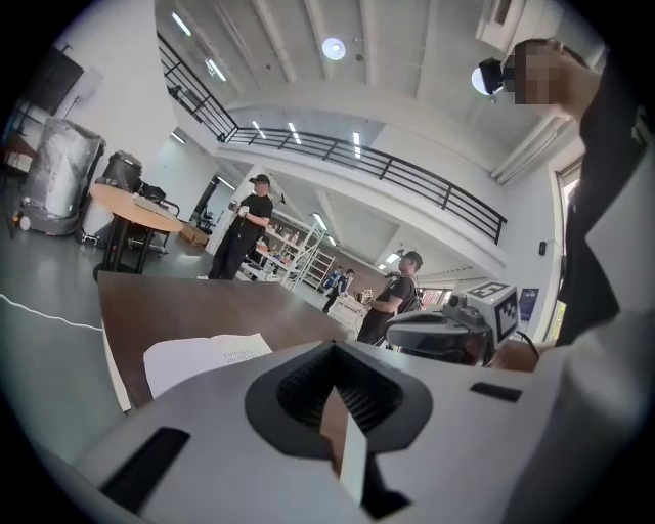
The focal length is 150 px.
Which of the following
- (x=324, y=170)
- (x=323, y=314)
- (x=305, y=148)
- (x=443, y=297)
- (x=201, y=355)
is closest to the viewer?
(x=201, y=355)

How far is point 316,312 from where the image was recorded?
114.9cm

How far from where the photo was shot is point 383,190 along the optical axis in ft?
7.53

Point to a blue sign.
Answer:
(529, 303)

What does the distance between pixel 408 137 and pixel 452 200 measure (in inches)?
71.88

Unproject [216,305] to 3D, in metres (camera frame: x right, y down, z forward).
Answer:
(-0.446, 0.163, 0.516)

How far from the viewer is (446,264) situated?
10.862ft

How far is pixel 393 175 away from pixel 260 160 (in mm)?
2971

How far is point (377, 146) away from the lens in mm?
2847

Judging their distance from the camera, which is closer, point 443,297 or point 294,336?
point 294,336

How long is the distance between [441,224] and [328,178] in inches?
82.61

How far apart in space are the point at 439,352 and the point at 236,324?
60.0 centimetres

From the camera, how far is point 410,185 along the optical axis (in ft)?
8.25

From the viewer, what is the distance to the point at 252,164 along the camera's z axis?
10.284 feet

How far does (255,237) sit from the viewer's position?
204.2cm

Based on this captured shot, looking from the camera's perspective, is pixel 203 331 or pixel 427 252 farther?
pixel 427 252

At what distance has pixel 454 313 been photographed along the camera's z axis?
19.6 cm

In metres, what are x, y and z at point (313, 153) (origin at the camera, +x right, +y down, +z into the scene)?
(-0.381, -2.566, 3.104)
